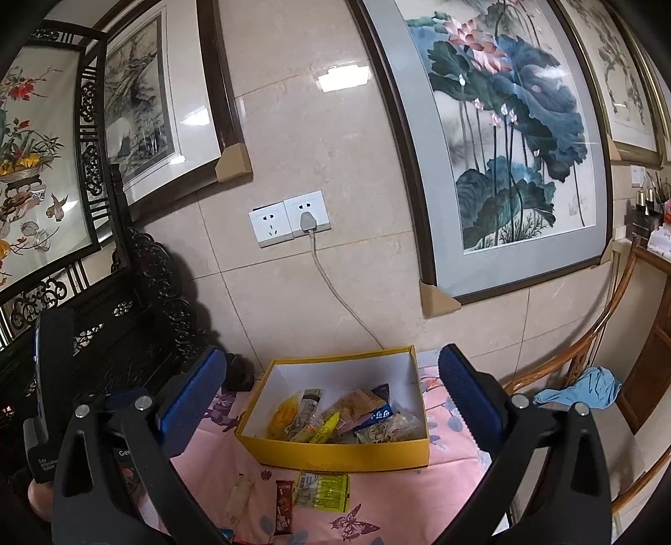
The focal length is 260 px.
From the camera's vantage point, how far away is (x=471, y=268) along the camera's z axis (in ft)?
1.700

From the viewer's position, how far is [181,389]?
2.85 inches

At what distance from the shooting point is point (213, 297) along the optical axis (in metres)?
0.642

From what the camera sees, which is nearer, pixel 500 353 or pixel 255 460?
pixel 255 460

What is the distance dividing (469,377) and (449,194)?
0.470 metres

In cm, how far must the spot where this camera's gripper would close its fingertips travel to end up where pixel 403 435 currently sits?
36.0

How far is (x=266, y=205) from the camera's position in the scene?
541 mm

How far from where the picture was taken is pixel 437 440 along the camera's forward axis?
0.381 m

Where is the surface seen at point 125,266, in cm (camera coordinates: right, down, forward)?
(-52.7, -2.1, 49.8)

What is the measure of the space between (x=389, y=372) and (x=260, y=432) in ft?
0.995

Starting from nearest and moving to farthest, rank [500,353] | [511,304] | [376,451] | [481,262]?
[376,451] → [481,262] → [511,304] → [500,353]

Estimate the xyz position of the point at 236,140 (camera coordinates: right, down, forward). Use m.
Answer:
(-0.200, -0.278, 0.458)

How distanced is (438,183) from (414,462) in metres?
0.511

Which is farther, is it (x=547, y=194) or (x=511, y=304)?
(x=511, y=304)

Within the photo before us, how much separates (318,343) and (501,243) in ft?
1.712

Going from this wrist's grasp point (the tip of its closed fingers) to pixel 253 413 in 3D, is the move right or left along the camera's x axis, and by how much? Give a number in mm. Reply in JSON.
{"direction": "left", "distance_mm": 158}

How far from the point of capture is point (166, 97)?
43.6 cm

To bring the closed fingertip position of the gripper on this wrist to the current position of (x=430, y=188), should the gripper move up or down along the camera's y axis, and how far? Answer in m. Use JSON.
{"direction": "up", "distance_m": 0.206}

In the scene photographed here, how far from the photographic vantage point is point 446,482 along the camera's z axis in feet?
0.957

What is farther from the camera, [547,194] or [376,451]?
[547,194]

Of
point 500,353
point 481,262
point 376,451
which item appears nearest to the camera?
point 376,451

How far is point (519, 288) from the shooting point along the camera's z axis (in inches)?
20.70

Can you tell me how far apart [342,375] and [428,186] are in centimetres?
44.4

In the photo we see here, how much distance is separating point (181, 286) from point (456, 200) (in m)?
0.652

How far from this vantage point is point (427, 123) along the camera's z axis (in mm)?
414

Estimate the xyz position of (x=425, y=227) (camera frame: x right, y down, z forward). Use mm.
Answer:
(184, -93, 486)

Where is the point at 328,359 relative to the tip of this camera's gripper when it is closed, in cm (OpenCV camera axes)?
(-1.1, 14.9, 41.0)
